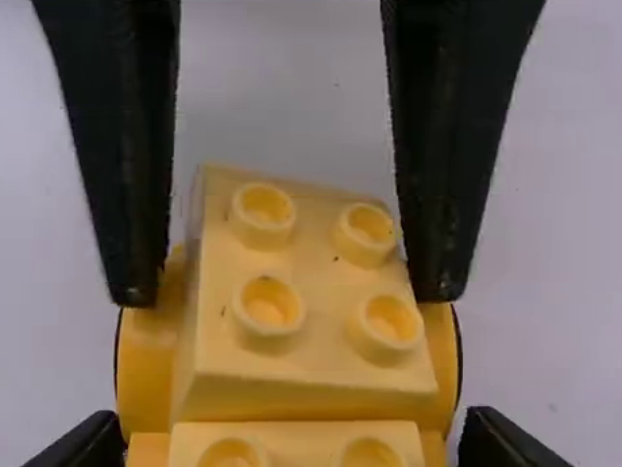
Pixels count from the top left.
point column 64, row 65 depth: 6.5 centimetres
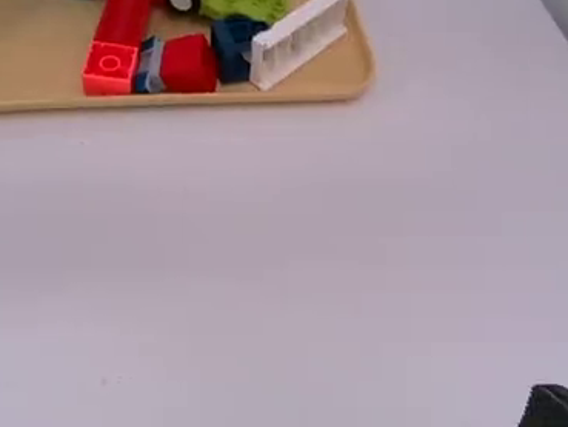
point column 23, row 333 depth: 31.3 centimetres
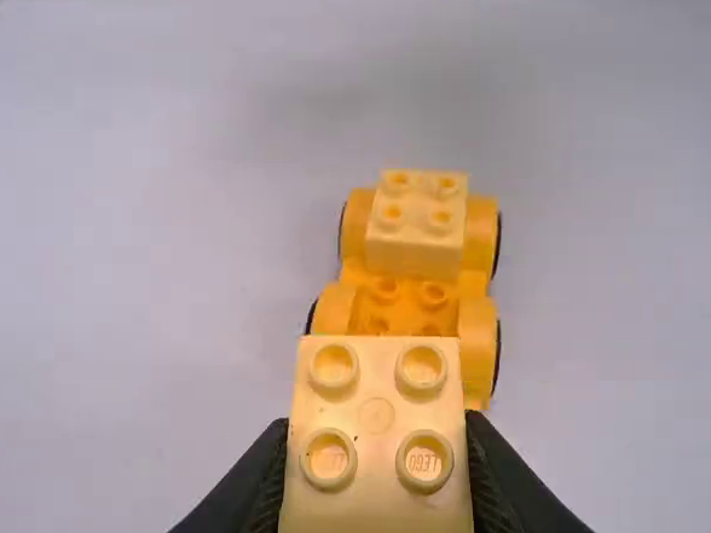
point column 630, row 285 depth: 18.3 centimetres
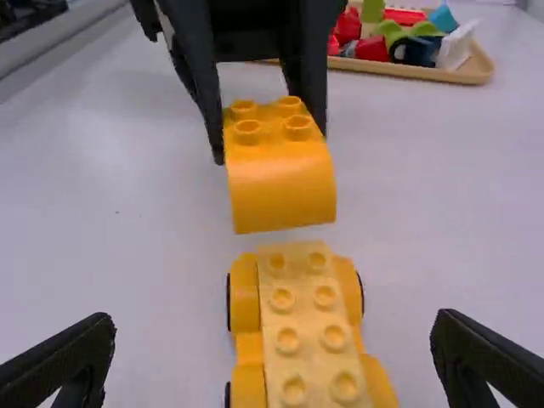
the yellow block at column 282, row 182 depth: 9.7 centimetres
